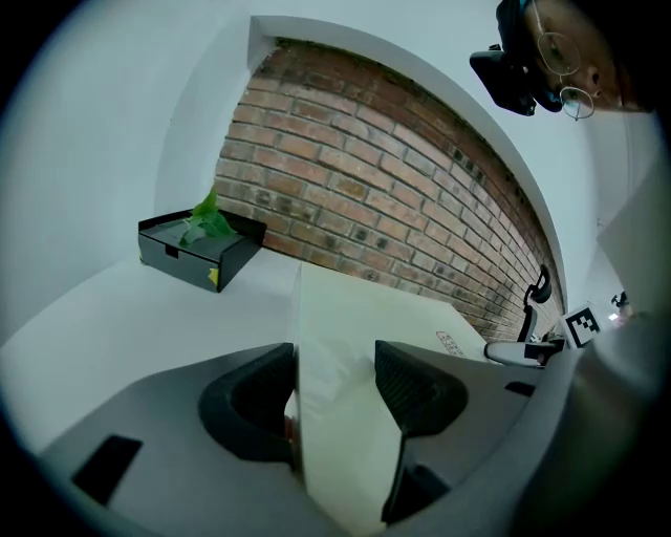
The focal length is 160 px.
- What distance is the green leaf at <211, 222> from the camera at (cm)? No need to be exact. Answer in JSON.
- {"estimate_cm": 29}
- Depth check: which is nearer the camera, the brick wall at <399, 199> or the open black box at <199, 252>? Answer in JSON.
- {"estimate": "open black box"}
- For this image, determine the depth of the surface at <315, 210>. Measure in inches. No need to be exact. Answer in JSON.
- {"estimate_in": 19}
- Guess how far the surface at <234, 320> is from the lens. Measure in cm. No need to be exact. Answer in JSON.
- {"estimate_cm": 22}
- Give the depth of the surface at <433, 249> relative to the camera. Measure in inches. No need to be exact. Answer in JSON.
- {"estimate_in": 22}
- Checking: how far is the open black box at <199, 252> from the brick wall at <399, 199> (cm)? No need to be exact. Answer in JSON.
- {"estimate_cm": 55}
